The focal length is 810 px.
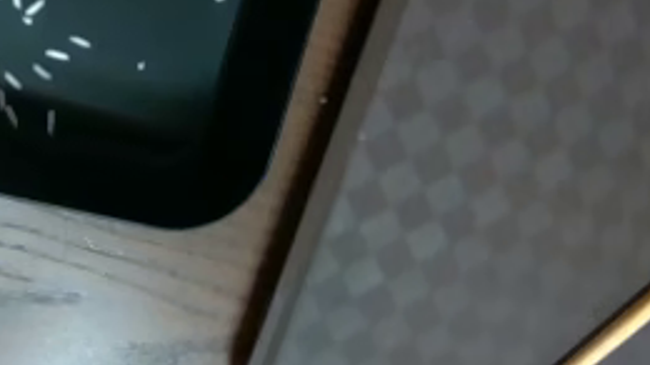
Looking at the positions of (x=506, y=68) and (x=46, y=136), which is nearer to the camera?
(x=46, y=136)

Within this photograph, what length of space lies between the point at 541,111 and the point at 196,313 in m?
0.14

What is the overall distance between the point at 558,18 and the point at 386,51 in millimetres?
60

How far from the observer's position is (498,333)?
0.32m

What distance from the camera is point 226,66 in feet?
0.82

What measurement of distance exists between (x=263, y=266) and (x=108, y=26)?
3.86 inches

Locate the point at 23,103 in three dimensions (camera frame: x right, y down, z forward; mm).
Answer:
(-91, -24, 233)

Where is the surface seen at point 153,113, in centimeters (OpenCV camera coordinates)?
(-5.3, -2.1, 24.8)

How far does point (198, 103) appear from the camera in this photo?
252 mm

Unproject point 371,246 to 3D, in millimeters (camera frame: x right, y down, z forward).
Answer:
(14, 22, 288)

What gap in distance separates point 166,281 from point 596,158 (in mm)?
155

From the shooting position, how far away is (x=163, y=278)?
270 millimetres

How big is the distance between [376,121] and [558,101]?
2.55 inches

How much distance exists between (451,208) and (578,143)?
50 mm

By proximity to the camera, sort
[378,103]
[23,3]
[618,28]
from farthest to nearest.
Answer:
1. [618,28]
2. [378,103]
3. [23,3]

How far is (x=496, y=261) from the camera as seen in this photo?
0.31m

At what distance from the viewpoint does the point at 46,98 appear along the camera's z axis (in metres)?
0.23

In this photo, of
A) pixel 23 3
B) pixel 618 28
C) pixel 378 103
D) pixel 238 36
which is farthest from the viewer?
pixel 618 28

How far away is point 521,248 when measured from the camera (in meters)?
0.31

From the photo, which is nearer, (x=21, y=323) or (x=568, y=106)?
(x=21, y=323)

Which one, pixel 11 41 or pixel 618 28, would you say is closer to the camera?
pixel 11 41

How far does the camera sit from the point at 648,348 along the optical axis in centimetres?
34.1

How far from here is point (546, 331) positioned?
323 millimetres
